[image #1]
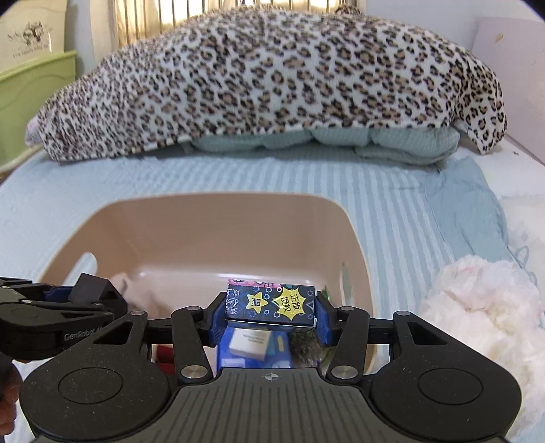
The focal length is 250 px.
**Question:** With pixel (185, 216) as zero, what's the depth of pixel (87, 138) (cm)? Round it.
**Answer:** It's 29 cm farther away.

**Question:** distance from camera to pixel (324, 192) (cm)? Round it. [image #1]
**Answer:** 45 cm.

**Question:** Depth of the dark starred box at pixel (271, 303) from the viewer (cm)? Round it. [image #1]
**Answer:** Its depth is about 12 cm.

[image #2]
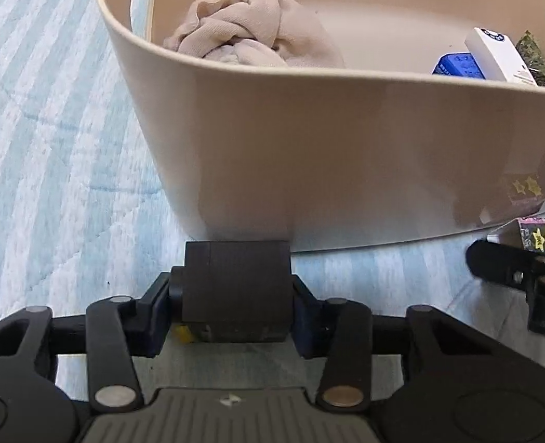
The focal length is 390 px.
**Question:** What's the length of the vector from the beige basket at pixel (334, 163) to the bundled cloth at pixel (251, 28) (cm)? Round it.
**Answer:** Straight line: 10 cm.

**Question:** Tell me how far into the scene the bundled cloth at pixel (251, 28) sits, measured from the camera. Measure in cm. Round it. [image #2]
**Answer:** Close to 16 cm.

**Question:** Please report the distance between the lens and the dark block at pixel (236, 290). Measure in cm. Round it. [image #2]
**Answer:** 12 cm, roughly.

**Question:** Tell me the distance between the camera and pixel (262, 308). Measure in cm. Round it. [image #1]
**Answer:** Close to 12 cm.

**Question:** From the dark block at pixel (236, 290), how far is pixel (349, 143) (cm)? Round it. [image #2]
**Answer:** The distance is about 6 cm.

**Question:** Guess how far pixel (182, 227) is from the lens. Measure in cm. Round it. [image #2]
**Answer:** Roughly 16 cm.

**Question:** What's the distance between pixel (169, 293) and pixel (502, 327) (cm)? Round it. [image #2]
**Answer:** About 16 cm apart.

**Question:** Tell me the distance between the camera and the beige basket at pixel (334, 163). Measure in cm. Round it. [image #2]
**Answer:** Approximately 9 cm.

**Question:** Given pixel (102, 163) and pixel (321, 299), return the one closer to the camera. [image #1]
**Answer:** Pixel (321, 299) is nearer.

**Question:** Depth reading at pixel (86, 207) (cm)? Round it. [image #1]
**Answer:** About 44 cm.

